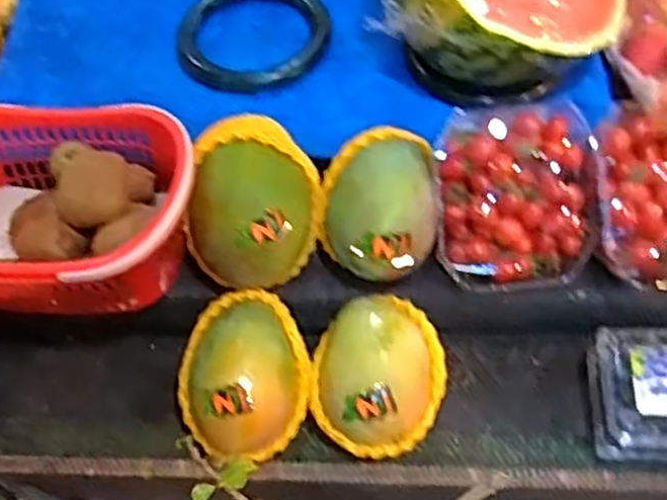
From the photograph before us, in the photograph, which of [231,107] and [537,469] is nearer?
[537,469]

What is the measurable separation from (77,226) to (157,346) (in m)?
0.18

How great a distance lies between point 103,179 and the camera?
63.1 centimetres

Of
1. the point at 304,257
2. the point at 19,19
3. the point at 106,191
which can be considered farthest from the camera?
the point at 19,19

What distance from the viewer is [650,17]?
2.490ft

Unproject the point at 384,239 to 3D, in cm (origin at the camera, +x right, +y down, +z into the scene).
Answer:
(4.3, -0.9, 63.9)

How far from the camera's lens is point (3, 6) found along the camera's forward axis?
83.9cm

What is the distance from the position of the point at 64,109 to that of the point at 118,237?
6.86 inches

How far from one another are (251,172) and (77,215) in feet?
0.50

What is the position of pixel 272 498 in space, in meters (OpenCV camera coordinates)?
(-0.063, 0.256, 0.752)

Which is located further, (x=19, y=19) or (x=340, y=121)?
(x=19, y=19)

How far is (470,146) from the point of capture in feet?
2.15

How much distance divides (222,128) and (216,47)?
0.472ft

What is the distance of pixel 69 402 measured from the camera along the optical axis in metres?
0.74

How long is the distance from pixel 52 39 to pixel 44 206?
0.647 feet

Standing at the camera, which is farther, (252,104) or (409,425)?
(252,104)

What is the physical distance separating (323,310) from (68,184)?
258 millimetres

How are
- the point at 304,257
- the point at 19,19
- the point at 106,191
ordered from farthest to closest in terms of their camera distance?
the point at 19,19, the point at 304,257, the point at 106,191

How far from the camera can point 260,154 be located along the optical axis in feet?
2.14

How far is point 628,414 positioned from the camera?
0.63 metres

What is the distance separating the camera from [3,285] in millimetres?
607

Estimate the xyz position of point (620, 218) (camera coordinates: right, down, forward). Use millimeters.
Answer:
(246, -27, 657)

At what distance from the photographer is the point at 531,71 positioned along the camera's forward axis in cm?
64.7
